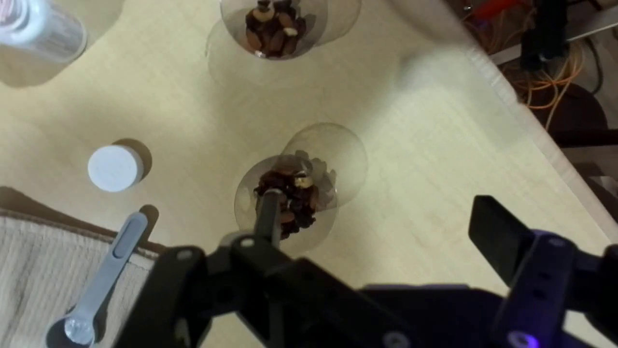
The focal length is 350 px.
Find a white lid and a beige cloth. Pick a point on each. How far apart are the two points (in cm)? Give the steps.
White lid: pixel (114, 163), depth ≈ 33.0 cm
Beige cloth: pixel (52, 254), depth ≈ 33.2 cm
Offset in the image plane ≈ 10.4 cm
Depth offset = 33.2 - 33.0 = 0.2 cm
Straight-line distance = √(offset in the image plane² + depth offset²) = √(10.4² + 0.2²) = 10.4 cm
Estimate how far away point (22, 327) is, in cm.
33.5
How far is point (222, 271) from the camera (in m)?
0.111
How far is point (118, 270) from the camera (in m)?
0.334
